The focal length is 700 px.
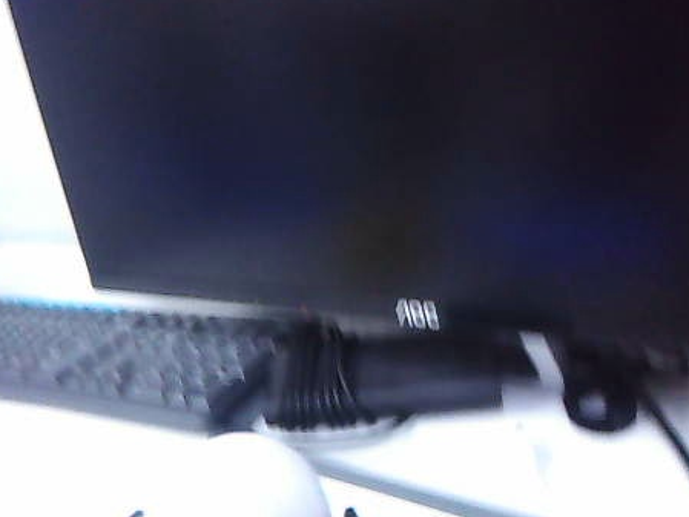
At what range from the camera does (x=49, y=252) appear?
26.60 inches

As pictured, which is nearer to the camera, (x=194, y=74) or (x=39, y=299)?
(x=194, y=74)

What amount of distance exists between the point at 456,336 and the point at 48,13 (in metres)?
0.319

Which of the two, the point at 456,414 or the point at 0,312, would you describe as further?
the point at 0,312

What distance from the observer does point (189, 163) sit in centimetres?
40.3

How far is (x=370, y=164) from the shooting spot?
34.0 cm

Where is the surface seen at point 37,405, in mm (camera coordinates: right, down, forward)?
(-238, 114, 537)

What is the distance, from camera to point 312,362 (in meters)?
0.445

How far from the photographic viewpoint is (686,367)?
39.5 cm

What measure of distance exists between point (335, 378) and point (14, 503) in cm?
21.1

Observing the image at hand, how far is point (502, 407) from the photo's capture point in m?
0.421

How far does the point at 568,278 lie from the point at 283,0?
184 mm

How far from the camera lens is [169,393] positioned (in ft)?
1.516

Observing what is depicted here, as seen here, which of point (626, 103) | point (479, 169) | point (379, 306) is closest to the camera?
point (626, 103)

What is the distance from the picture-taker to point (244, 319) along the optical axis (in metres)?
0.555

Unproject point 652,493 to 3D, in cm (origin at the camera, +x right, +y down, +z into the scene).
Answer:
(14.5, 11.0, 33.8)

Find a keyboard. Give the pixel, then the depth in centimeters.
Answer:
(75, 356), 55.1 centimeters

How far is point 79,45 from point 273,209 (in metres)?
0.160
